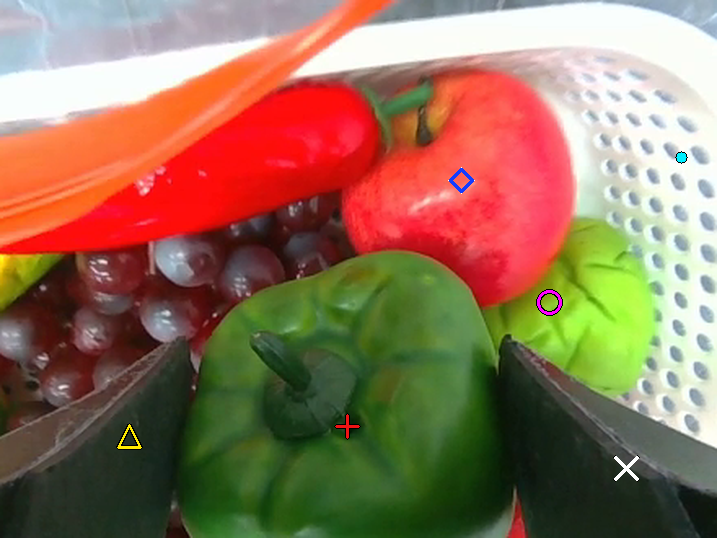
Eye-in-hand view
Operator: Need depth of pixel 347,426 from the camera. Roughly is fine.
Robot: Looks like 126 millimetres.
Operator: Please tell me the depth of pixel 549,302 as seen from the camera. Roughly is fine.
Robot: Approximately 217 millimetres.
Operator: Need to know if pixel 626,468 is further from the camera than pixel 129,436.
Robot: No
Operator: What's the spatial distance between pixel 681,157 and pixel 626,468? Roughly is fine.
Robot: roughly 157 millimetres
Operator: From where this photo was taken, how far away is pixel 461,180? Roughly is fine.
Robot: About 183 millimetres from the camera.
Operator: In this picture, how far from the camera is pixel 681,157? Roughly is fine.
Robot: 206 millimetres, roughly.
